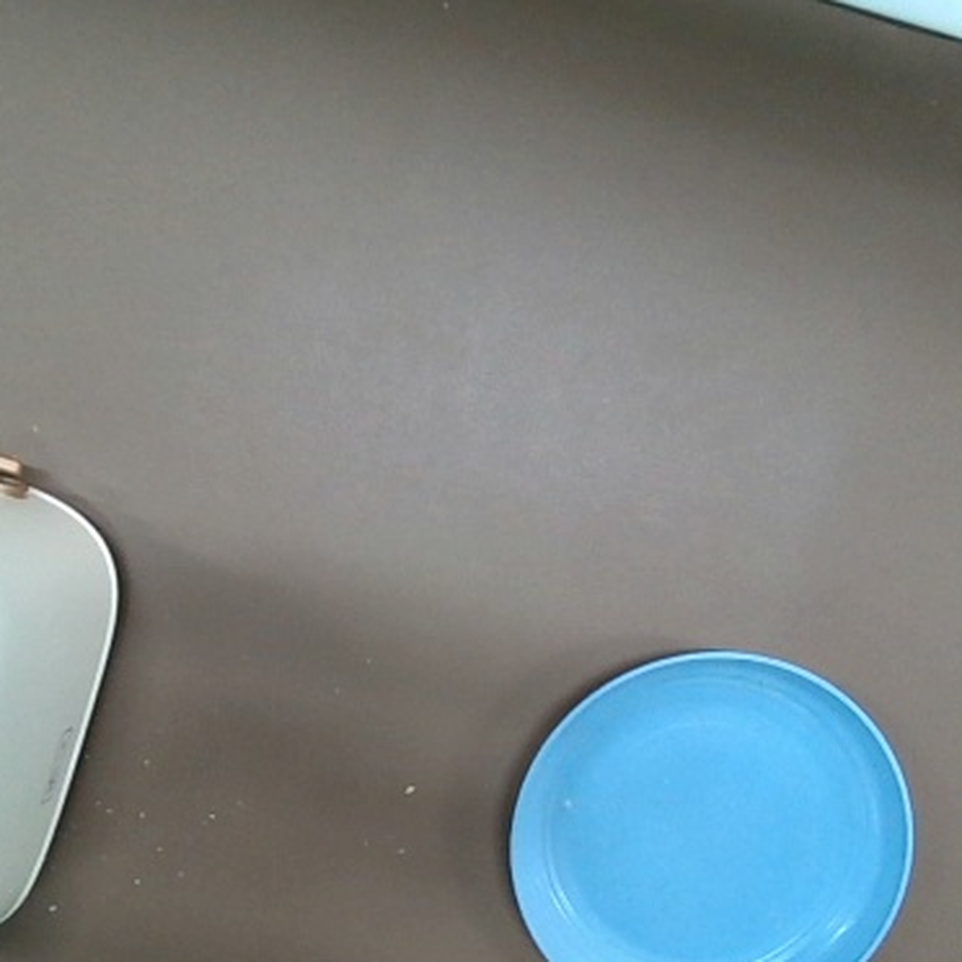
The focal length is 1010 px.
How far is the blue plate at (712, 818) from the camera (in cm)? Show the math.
Real span: about 19.9 cm
Edge pixels: (514, 829), (911, 851)
Apparent span = sqrt((911 - 514)^2 + (851 - 829)^2) = 398 px
Depth = focal length * real span / apparent span = 1010 * 19.9 / 398 = 50.5 cm
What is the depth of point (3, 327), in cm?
48.6
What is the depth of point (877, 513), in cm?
49.7
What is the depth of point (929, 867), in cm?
52.4
